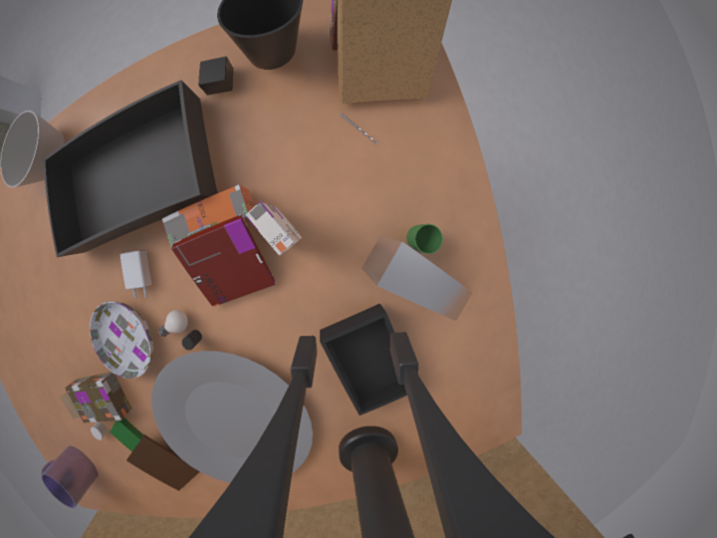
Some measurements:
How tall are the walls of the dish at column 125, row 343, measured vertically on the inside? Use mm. 18 mm.
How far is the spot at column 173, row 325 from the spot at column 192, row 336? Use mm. 28 mm.
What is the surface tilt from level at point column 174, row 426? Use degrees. 15 degrees.
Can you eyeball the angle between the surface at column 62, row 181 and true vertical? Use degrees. 0 degrees.
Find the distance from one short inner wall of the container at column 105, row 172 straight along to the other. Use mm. 232 mm.
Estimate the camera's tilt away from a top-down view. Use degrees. 11 degrees.
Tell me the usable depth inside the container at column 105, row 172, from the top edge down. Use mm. 59 mm.
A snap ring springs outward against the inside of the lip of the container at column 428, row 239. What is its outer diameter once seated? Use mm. 32 mm.
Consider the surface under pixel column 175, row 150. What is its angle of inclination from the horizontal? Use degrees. 0 degrees.
